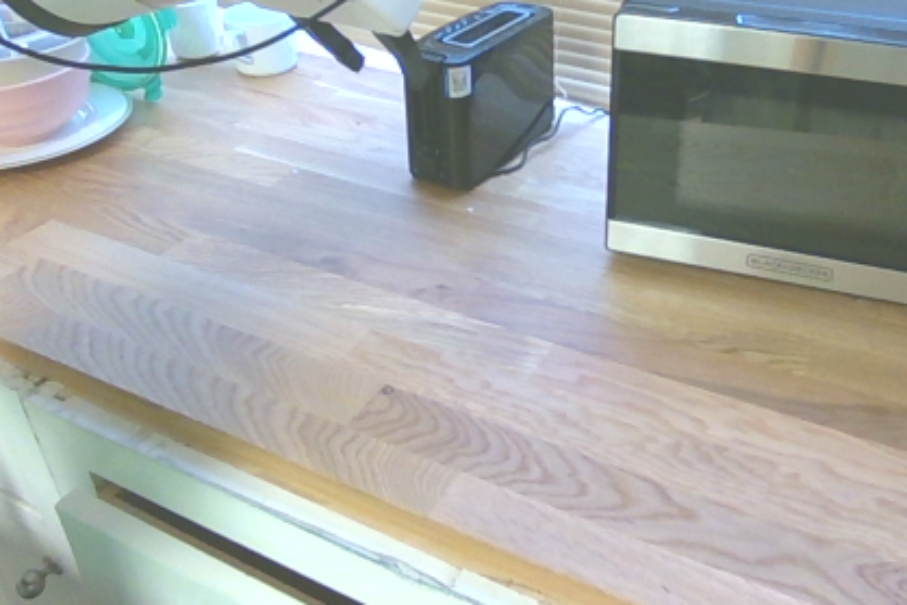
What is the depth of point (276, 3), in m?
0.760
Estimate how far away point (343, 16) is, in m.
0.720
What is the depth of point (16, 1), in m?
0.564
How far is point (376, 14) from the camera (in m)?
0.687
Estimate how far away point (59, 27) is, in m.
0.585
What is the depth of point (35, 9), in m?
0.569
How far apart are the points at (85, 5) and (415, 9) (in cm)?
23.6
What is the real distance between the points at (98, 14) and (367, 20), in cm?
20.1
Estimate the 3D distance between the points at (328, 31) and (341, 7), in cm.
10.4
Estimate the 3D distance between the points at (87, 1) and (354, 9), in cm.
19.9
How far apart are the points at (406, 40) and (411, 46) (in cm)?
1.0
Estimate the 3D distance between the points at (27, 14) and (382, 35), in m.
0.262
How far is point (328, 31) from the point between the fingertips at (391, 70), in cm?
6.8
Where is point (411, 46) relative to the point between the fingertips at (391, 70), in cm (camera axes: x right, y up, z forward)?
3.1, 1.2, -6.4
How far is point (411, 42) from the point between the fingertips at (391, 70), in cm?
7.5
